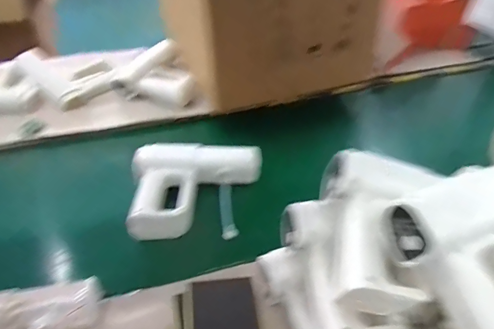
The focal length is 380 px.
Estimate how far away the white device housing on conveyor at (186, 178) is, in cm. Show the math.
Opposite edges: (131, 168), (262, 168)
True size: about 22.4 cm
Size in pixels = 262 - 131 = 131 px
Depth = focal length * true size / size in pixels = 380 * 22.4 / 131 = 65.0 cm
